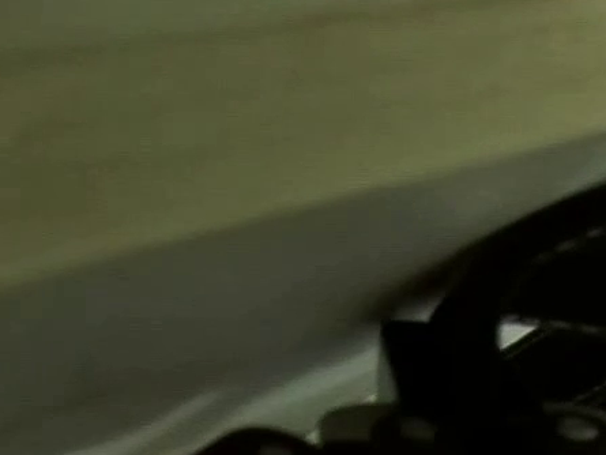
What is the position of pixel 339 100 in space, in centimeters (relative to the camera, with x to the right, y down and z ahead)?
(0.4, -1.3, 10.6)

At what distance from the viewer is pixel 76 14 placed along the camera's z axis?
0.084m

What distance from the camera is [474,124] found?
0.116 m

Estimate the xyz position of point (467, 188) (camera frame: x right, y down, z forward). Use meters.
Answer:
(0.020, -0.005, 0.123)

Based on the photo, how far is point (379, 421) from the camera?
0.130m

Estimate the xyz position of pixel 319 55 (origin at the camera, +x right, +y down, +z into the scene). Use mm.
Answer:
(2, -18, 107)

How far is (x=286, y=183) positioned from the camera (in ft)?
0.320

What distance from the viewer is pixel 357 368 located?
0.203 meters

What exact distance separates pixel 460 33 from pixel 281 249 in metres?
0.036

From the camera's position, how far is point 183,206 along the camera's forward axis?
0.090m

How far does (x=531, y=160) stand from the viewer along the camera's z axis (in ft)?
0.411

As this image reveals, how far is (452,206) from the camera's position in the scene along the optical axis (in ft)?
0.417

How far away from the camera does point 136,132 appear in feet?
0.295
